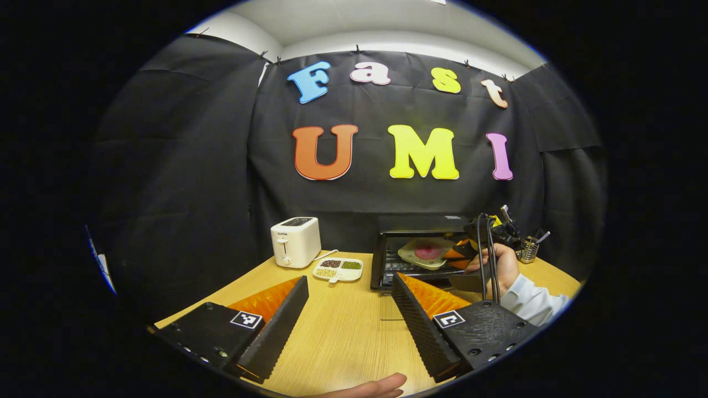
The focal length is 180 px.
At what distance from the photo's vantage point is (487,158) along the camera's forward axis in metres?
0.660

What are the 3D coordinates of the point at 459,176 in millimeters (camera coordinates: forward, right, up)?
(696, 499, 141)

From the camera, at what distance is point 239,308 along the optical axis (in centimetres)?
7.4

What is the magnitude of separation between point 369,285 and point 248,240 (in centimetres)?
59.7

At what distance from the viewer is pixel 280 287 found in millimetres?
114

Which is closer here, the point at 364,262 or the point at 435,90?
the point at 364,262

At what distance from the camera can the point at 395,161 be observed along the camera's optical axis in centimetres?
73.9

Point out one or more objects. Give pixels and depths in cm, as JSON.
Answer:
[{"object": "wooden table", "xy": [343, 331], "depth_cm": 25.6}, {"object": "oven door", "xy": [389, 305], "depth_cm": 34.3}, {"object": "white toaster", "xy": [296, 241], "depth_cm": 50.6}, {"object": "divided dish", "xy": [338, 270], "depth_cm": 50.2}]

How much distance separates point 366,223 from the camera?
2.445ft

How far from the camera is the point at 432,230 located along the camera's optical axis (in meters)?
0.369

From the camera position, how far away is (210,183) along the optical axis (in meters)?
0.527

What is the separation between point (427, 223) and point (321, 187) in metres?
0.477

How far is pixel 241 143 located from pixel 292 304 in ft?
2.648

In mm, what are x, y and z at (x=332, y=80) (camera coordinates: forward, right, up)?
(732, -101, 745)

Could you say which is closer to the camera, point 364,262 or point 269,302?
point 269,302

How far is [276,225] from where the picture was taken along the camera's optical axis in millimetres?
520

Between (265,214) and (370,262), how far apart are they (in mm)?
551
